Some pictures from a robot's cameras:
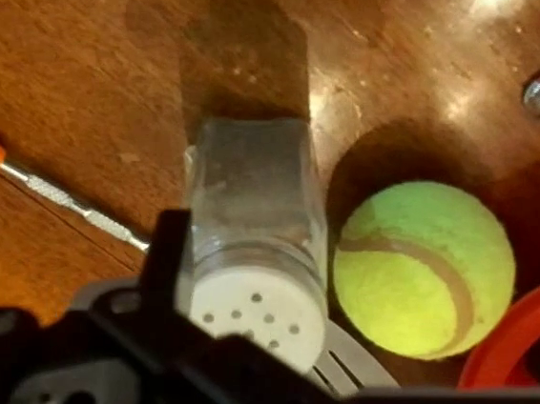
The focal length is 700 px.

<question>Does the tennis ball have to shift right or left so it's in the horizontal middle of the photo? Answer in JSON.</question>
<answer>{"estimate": "left"}</answer>
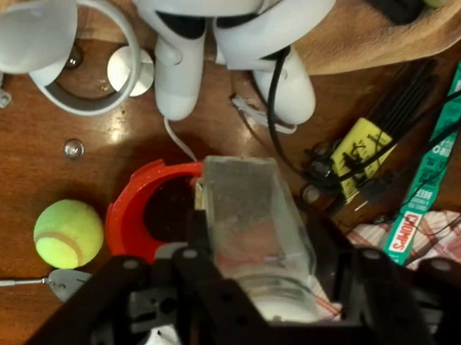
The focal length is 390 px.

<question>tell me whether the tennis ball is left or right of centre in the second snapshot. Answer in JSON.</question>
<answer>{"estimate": "left"}</answer>
